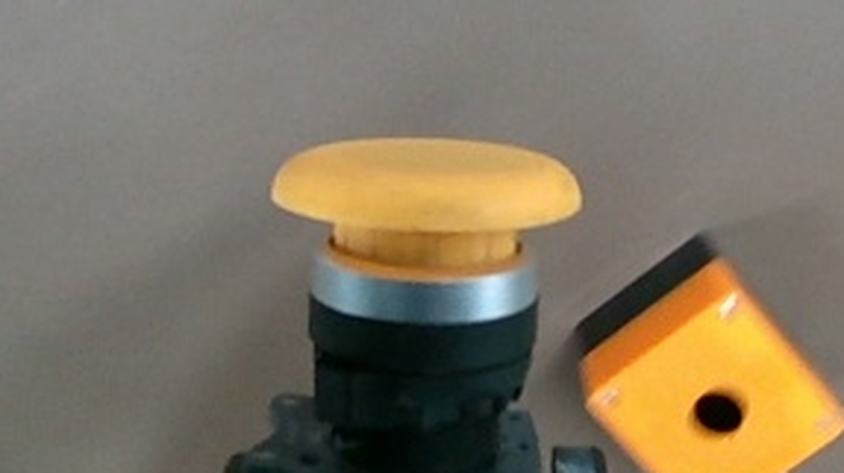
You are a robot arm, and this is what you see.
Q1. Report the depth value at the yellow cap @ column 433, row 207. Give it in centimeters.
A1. about 13.7 centimeters

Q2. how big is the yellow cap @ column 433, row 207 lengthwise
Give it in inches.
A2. about 1.6 inches

